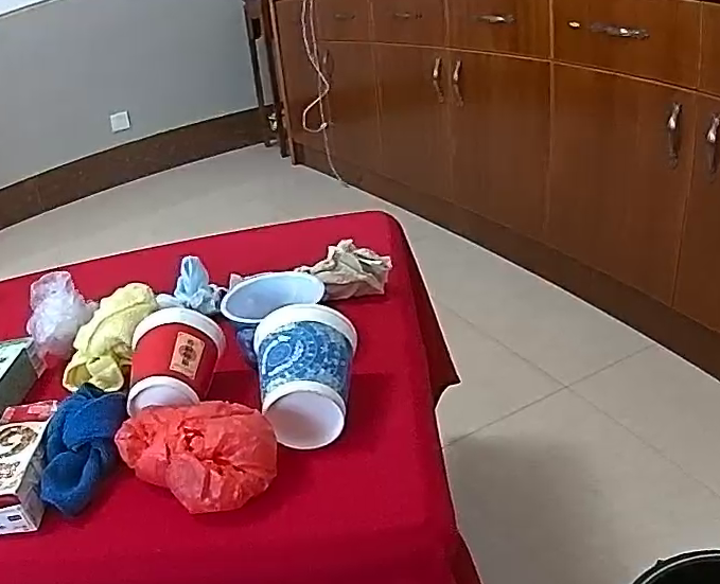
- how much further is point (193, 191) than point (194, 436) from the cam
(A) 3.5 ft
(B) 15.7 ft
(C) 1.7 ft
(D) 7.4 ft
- D
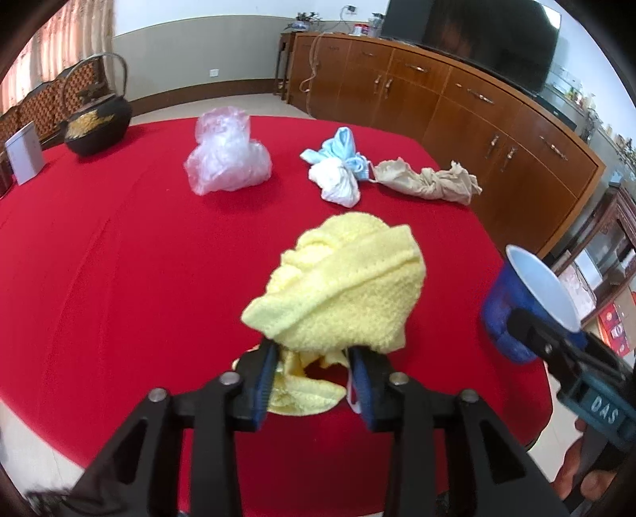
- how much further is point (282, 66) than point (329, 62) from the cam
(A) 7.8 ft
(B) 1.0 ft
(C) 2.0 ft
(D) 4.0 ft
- C
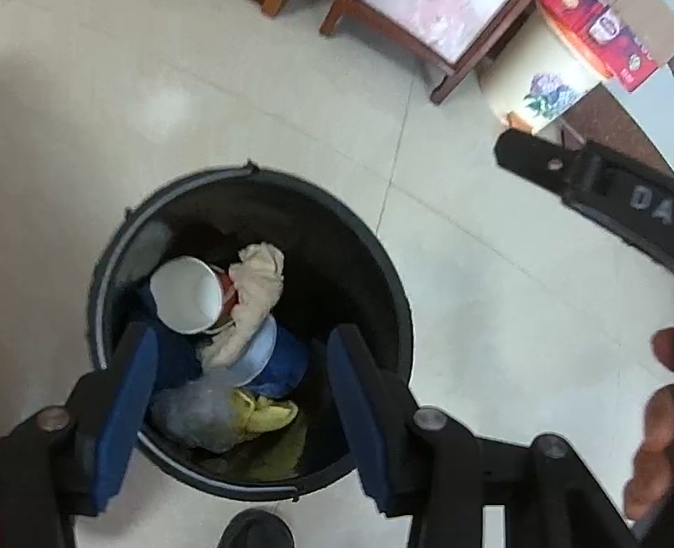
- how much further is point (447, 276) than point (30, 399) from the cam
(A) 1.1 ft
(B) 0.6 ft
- A
